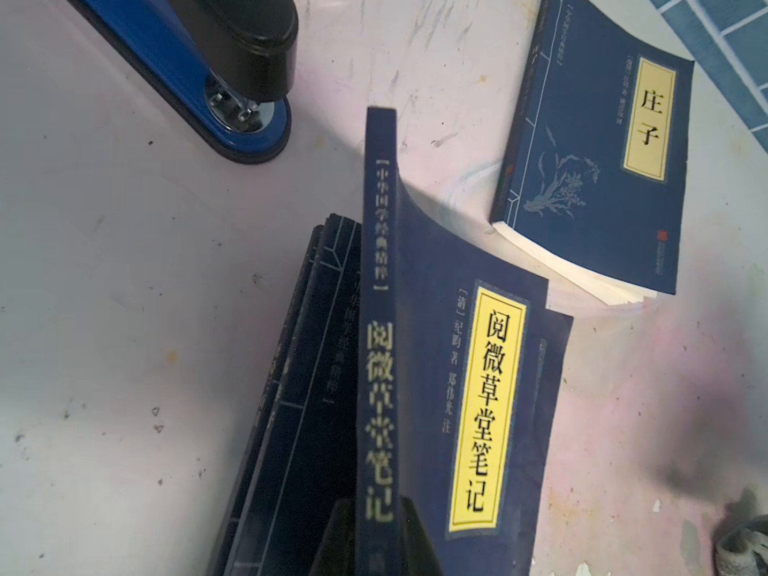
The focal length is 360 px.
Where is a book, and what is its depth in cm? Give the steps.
Pixel: (588, 194)
Endpoints: (576, 283), (631, 35)
Size in pixels = √((631 − 576)² + (283 − 35)²) = 254 px
True size ≈ 18.4 cm
Depth = focal length × true size / size in pixels = 360 × 18.4 / 254 = 26.1 cm
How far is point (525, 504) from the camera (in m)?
0.153
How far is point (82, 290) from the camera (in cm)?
13.5
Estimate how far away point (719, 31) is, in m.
0.360
